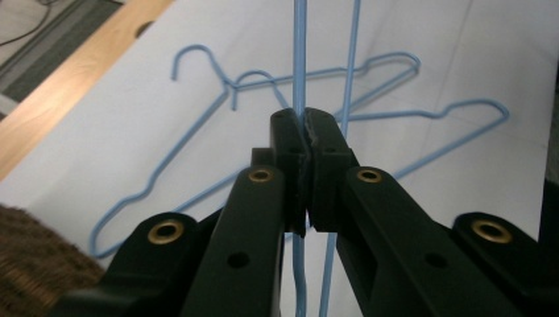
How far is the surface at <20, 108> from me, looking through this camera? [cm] 37.7 centimetres
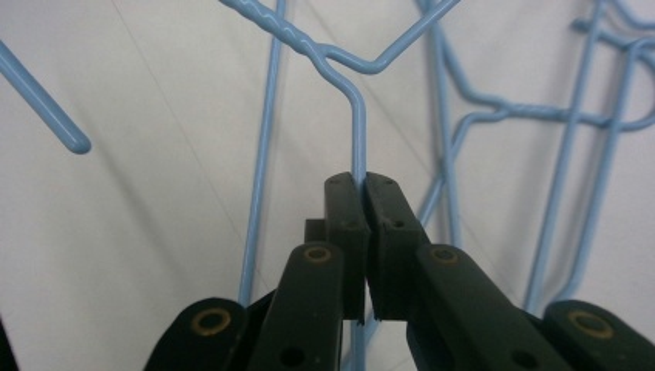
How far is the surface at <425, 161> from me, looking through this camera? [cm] 16.2 centimetres
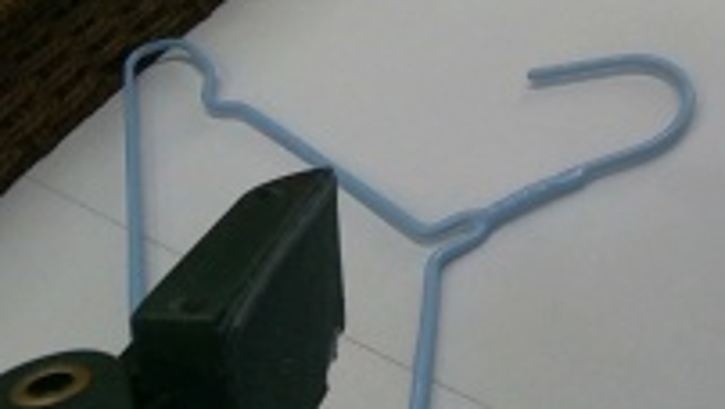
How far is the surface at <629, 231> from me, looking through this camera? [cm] 21.4 centimetres
